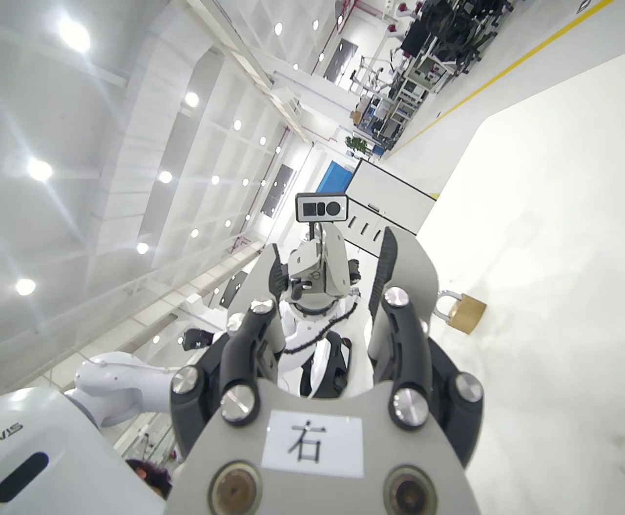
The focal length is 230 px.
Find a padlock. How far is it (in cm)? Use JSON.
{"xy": [466, 313], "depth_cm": 29.5}
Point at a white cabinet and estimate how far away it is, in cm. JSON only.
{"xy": [385, 206], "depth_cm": 224.4}
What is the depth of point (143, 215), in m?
4.377
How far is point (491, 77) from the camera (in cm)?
278.2
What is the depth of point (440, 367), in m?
0.082
